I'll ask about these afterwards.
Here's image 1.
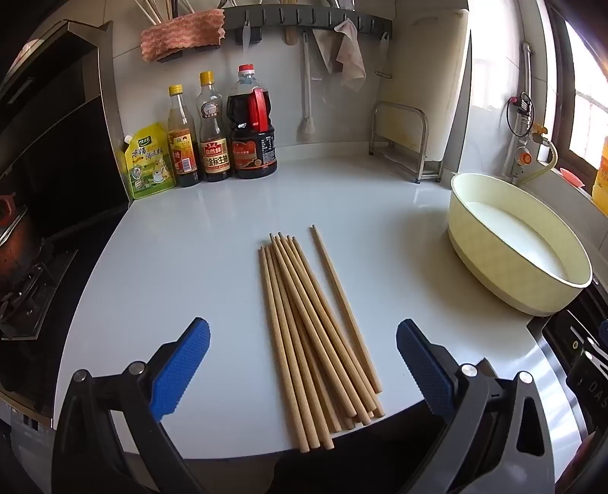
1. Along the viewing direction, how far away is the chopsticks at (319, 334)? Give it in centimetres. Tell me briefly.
Roughly 19.2 centimeters.
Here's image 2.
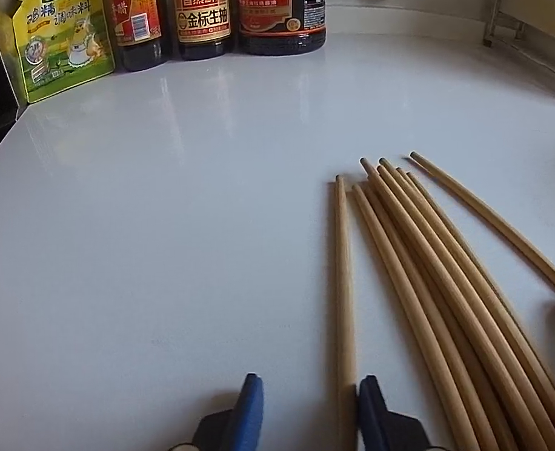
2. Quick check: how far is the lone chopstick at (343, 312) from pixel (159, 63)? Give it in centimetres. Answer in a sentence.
It comes to 37.9 centimeters.
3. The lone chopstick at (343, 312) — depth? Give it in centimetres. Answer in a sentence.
The depth is 14.0 centimeters.
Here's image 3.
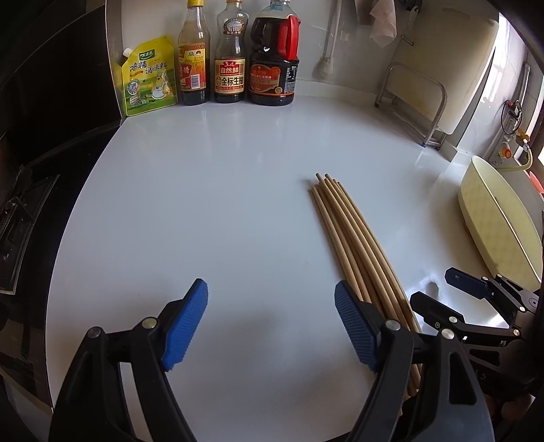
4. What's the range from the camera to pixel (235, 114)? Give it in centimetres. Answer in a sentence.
Its depth is about 33.3 centimeters.
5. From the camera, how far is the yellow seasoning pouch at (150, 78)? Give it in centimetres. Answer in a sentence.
It's 29.9 centimeters away.
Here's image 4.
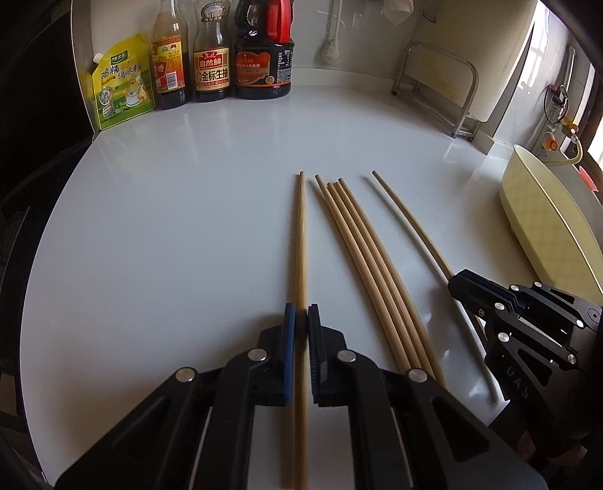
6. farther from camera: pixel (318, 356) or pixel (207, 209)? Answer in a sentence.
My answer is pixel (207, 209).
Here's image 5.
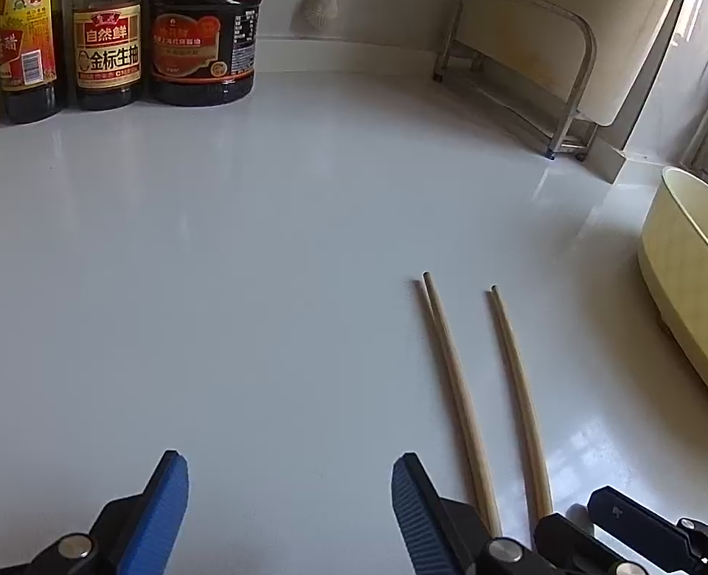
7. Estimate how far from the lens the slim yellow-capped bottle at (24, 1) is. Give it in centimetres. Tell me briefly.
23.4 centimeters, roughly.
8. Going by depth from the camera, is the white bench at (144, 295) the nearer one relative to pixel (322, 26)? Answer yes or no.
yes
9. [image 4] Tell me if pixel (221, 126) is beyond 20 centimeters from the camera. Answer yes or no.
yes
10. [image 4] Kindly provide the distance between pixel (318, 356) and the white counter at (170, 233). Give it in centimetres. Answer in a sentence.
I'd say 14.1 centimeters.
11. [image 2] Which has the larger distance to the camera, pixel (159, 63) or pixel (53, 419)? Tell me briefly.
pixel (159, 63)
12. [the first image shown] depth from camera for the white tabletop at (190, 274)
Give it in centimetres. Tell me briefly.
Looks like 26.7 centimeters.
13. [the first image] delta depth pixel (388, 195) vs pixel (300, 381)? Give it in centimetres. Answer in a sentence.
The gap is 24.7 centimeters.
